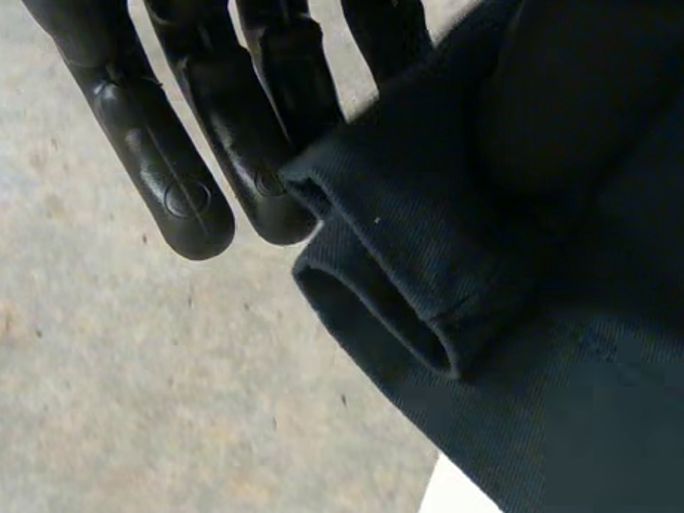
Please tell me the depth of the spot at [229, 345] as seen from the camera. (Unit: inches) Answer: 20.8 in.
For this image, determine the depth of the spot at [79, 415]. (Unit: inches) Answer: 20.5 in.
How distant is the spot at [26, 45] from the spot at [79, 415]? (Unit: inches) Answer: 13.1 in.
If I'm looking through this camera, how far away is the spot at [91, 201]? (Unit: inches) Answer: 20.6 in.
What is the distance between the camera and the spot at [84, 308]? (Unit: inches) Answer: 20.5 in.
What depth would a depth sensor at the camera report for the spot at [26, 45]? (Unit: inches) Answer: 20.5 in.
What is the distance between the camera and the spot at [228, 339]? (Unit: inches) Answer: 20.8 in.
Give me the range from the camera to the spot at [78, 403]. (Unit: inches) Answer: 20.5 in.
